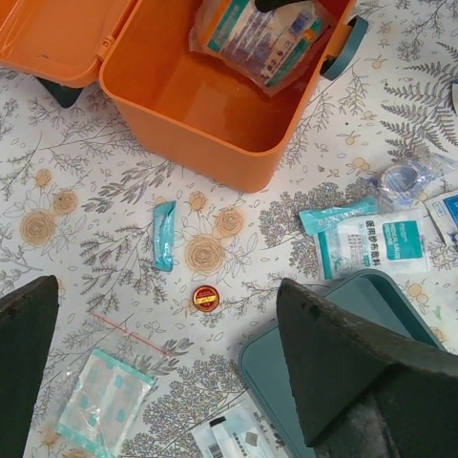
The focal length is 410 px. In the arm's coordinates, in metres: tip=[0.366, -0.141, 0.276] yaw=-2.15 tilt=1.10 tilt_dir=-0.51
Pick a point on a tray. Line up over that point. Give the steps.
Tray: at (368, 295)
Spot straight below the gripper: (204, 310)
Error right in the picture ≈ 0.154 m
Error up in the picture ≈ 0.013 m
Picture right, in the arm's axes = (cos(yaw), sin(yaw)) = (cos(-2.15), sin(-2.15)) = (-0.547, -0.837)
Picture up, in the arm's axes = (-sin(yaw), cos(yaw)) = (0.837, -0.547)
Move = error right × picture right + error up × picture up = 0.154 × (-0.547, -0.837) + 0.013 × (0.837, -0.547) = (-0.073, -0.136) m
Target = tip + move = (0.366, -0.141) + (-0.073, -0.136) = (0.293, -0.277) m
Length of the move = √((-0.073)² + (-0.136)²) = 0.154 m
Lined up before the move (within 0.02 m)? 0.154 ≥ 0.02, so no
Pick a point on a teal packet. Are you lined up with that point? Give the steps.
Teal packet: at (166, 209)
Spot straight below the gripper: (204, 310)
Error right in the picture ≈ -0.037 m
Error up in the picture ≈ 0.102 m
Picture right, in the arm's axes = (cos(yaw), sin(yaw)) = (cos(-2.15), sin(-2.15)) = (-0.547, -0.837)
Picture up, in the arm's axes = (-sin(yaw), cos(yaw)) = (0.837, -0.547)
Move = error right × picture right + error up × picture up = -0.037 × (-0.547, -0.837) + 0.102 × (0.837, -0.547) = (0.106, -0.025) m
Target = tip + move = (0.366, -0.141) + (0.106, -0.025) = (0.472, -0.166) m
Length of the move = √(0.106² + (-0.025)²) = 0.109 m
Lined up (within 0.02 m)? 0.109 ≥ 0.02, so no
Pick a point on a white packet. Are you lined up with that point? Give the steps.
White packet: at (374, 240)
Spot straight below the gripper: (204, 310)
Error right in the picture ≈ 0.163 m
Error up in the picture ≈ 0.063 m
Picture right, in the arm's axes = (cos(yaw), sin(yaw)) = (cos(-2.15), sin(-2.15)) = (-0.547, -0.837)
Picture up, in the arm's axes = (-sin(yaw), cos(yaw)) = (0.837, -0.547)
Move = error right × picture right + error up × picture up = 0.163 × (-0.547, -0.837) + 0.063 × (0.837, -0.547) = (-0.036, -0.171) m
Target = tip + move = (0.366, -0.141) + (-0.036, -0.171) = (0.330, -0.312) m
Length of the move = √((-0.036)² + (-0.171)²) = 0.175 m
Lined up (within 0.02 m)? 0.175 ≥ 0.02, so no
